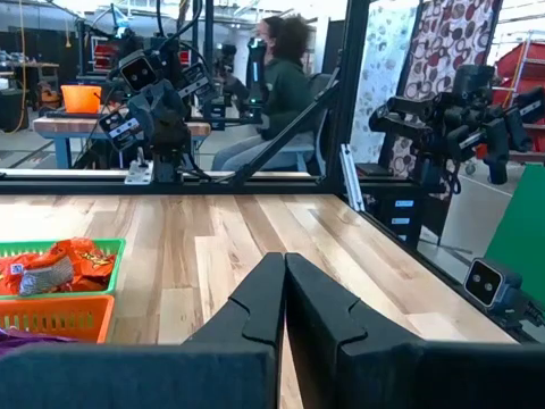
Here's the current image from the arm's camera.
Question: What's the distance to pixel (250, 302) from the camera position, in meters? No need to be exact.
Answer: 0.07 m.

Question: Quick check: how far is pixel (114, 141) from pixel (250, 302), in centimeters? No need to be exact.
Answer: 55 cm.

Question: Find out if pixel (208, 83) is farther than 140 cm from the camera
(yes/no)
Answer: No.

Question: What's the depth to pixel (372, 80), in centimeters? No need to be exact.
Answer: 372 cm.

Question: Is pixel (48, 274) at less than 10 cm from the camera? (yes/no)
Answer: No.

